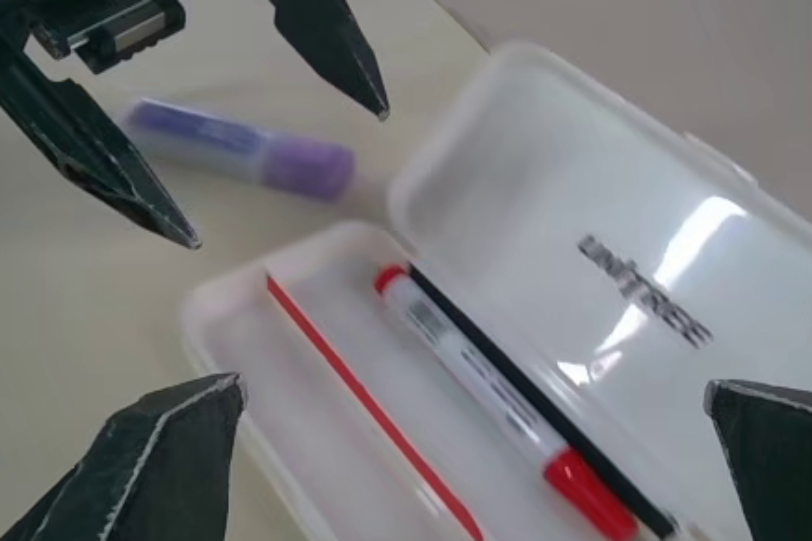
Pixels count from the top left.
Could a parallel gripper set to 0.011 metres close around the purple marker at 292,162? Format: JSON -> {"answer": false}
